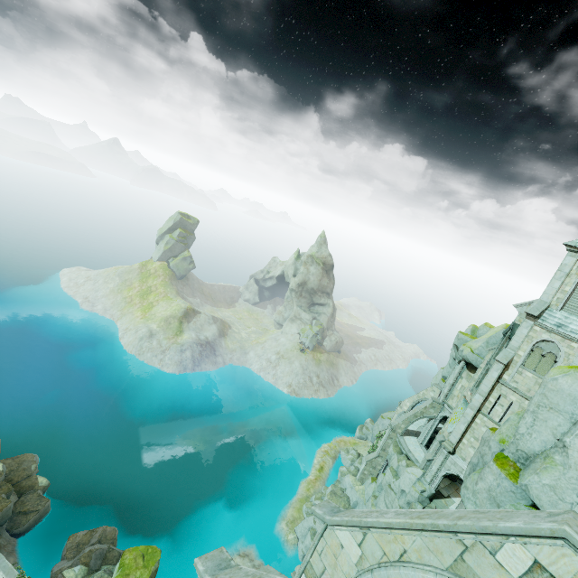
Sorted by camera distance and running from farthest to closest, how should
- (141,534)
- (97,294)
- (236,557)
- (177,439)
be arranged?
(97,294), (177,439), (141,534), (236,557)

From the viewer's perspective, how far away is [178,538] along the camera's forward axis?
34.9 m

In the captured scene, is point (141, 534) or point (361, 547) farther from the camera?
point (141, 534)

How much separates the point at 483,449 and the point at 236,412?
53.3m

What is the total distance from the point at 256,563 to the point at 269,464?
15307mm

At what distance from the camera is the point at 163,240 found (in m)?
79.8

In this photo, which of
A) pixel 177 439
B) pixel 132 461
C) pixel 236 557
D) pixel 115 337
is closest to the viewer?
pixel 236 557

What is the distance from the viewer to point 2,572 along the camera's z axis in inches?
886

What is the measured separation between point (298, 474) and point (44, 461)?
36108 millimetres

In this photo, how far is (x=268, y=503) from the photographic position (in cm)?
4022

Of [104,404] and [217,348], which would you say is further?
[217,348]

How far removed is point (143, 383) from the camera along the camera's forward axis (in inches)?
2183

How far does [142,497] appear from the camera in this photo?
4141 cm

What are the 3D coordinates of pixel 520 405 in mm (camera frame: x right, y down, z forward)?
(19826, 10010, 24734)

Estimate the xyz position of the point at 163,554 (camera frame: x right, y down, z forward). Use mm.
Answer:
(-13796, 29335, 31875)

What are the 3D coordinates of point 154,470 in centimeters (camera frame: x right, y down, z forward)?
(-2122, 2865, 4572)

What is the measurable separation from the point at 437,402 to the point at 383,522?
33.0 metres

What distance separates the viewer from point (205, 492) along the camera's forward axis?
43000 mm

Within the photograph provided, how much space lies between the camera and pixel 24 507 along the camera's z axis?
2953 cm

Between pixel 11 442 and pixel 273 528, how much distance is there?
1560 inches

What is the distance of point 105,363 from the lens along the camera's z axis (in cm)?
5850

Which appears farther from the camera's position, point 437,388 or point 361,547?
point 437,388

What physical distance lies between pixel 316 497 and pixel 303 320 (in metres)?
42.0
